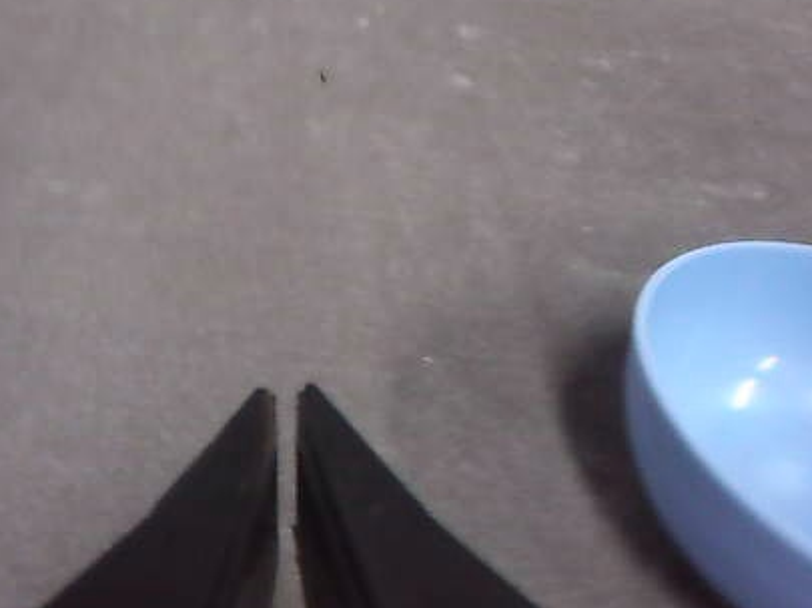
the bowl located at x=768, y=380 offset from gripper (L/R) - 154 mm to the right
gripper advance to level with the bowl located at x=768, y=380 - 150 mm
